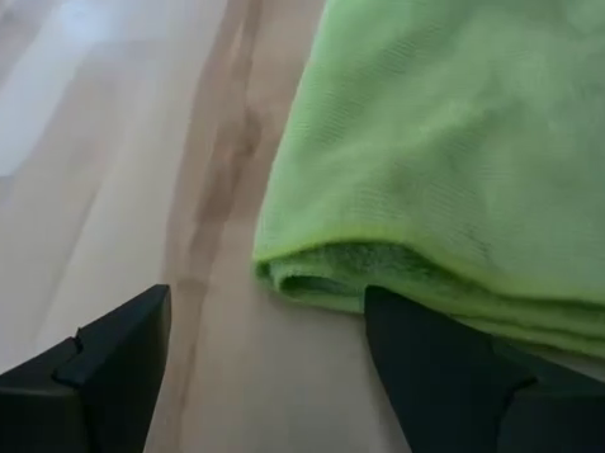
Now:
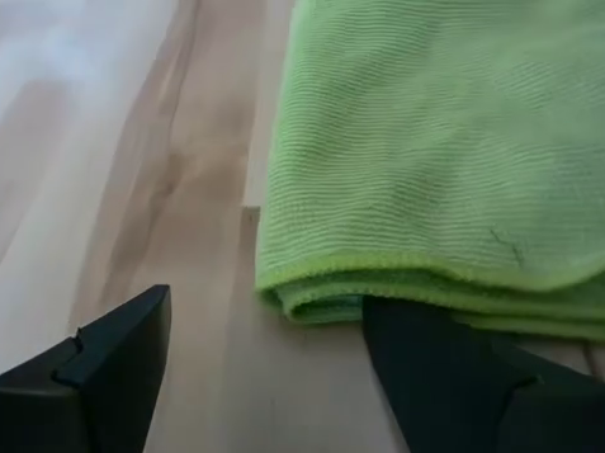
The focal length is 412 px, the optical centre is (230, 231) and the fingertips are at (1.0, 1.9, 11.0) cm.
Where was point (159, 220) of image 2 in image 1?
[241, 179]
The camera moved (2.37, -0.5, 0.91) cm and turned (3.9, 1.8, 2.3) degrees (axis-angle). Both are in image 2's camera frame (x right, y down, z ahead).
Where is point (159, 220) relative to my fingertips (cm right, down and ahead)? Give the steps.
Same point in image 1: (241, 179)
Lens distortion: small
Without the rotation = (241, 179) rotated by (-3.9, -1.8, -2.3) degrees = (227, 207)
Shift in x = 227 - 159 = 68 px
Pixels from centre = 227 - 230 = -3 px
Depth = (focal length * move right - pixels from centre * move ahead) / shift = (412 * 2.37 - (-3) * 0.91) / 68 = (976.44 - (-2.73)) / 68 = 979.17 / 68 = 14.4 cm
Right of the camera = (x - centre x) * depth / focal length = (159 - 230) * 14.4 / 412 = -2.5 cm
Down from the camera = (y - centre y) * depth / focal length = (220 - 231) * 14.4 / 412 = -0.4 cm
From the fingertips = (right, down, depth) - fingertips = (-2.5, -0.4, 14.4) - (1.0, 1.9, 11.0) = (-3.5, -2.3, 3.4) cm
Would the fingertips close on that exact spot? no
